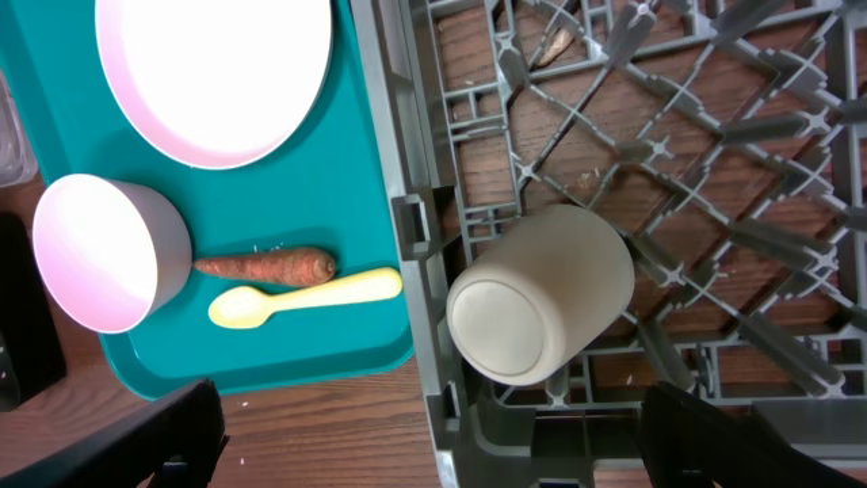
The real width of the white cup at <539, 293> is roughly 0.057 meters.
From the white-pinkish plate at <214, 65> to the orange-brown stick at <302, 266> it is 0.160 meters.
